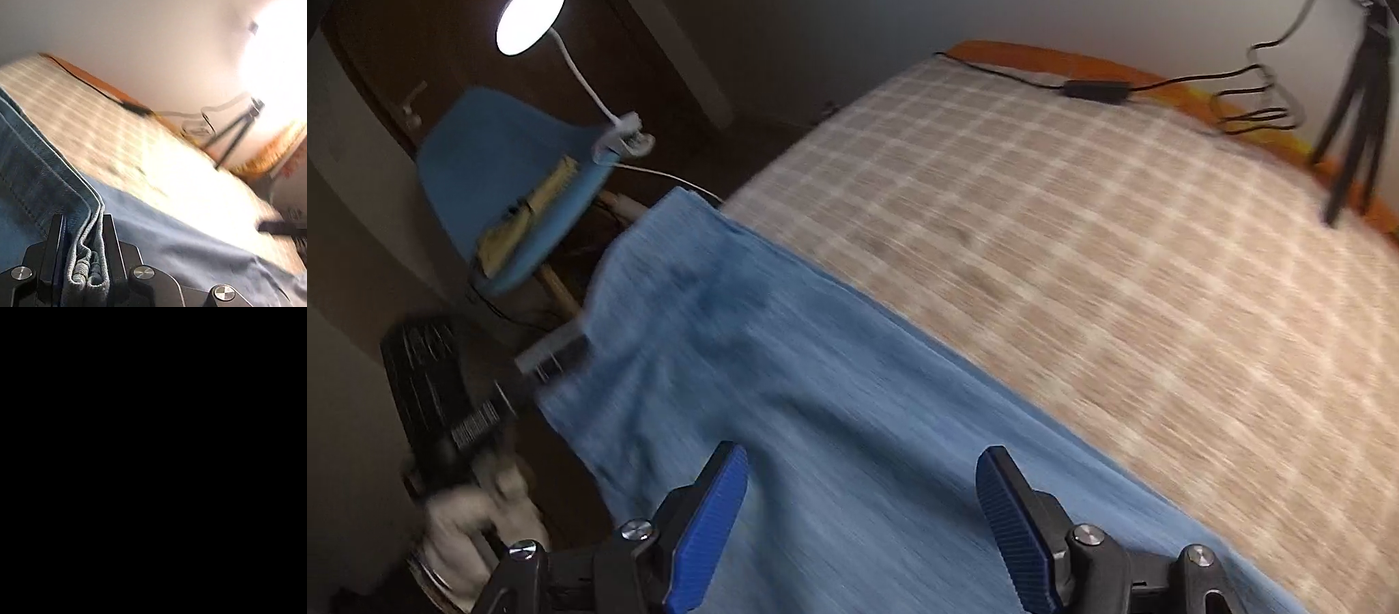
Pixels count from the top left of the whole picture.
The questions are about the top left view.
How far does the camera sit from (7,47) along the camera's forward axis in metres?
0.573

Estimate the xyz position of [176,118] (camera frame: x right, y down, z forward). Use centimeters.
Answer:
(6.2, -8.7, 66.7)

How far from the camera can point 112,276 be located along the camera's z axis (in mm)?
78

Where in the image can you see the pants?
(37,170)

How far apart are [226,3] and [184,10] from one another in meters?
0.112

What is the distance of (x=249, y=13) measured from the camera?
559mm

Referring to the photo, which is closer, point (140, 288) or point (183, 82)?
point (140, 288)

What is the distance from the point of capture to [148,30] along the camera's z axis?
1.904 ft

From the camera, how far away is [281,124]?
0.684 meters

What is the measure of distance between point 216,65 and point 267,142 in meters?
0.268

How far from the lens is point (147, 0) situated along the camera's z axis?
0.546 metres

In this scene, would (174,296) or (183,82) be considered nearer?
(174,296)

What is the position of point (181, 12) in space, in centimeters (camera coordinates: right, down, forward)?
(8.5, -33.4, 56.2)

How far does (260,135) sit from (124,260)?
691 millimetres

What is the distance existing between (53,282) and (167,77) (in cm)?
61.2

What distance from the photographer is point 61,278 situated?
7.6cm

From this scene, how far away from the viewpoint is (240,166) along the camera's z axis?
0.738m
